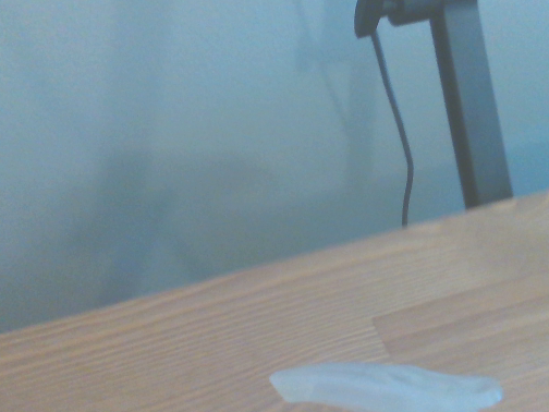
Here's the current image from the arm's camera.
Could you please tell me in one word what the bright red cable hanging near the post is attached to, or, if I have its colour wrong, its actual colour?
Black
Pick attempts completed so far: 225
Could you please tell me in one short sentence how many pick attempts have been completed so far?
So far, 225 pick attempts have been completed.
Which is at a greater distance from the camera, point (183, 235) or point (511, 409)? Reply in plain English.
Point (183, 235) is further away.
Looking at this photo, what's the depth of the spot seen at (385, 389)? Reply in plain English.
27.9 cm from the camera.
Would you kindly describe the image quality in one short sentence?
The image is somewhat hazy and grainy, with soft focus.
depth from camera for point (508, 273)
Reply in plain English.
About 32.2 cm from the camera.
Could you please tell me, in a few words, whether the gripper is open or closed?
Can't tell; no gripper clearly visible
